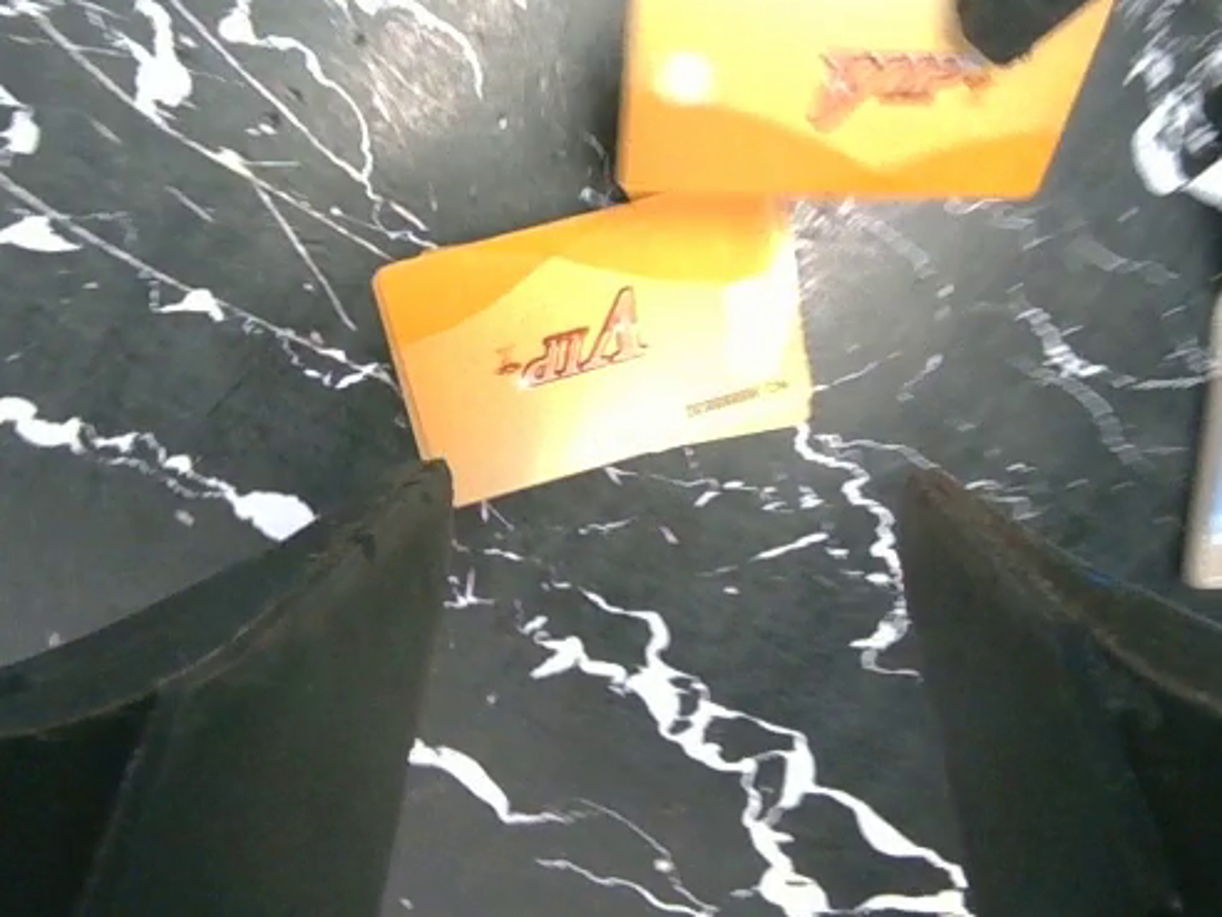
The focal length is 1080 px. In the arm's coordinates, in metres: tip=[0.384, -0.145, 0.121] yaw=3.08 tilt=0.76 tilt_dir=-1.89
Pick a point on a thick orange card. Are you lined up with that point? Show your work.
Thick orange card: at (592, 331)
Going straight down, the gripper lands at: (580, 382)
Offset right in the image ≈ 0.002 m
Offset up in the image ≈ 0.011 m
Image right, in the arm's axes = (cos(yaw), sin(yaw)) = (cos(3.08), sin(3.08)) = (-0.998, 0.062)
Image up, in the arm's axes = (-sin(yaw), cos(yaw)) = (-0.062, -0.998)
Move = offset right × image right + offset up × image up = 0.002 × (-0.998, 0.062) + 0.011 × (-0.062, -0.998) = (-0.003, -0.011) m
Goal = tip + move = (0.384, -0.145) + (-0.003, -0.011) = (0.381, -0.156) m
Length of the move = √((-0.003)² + (-0.011)²) = 0.011 m
Lined up (within 0.02 m)? 0.011 < 0.02, so yes
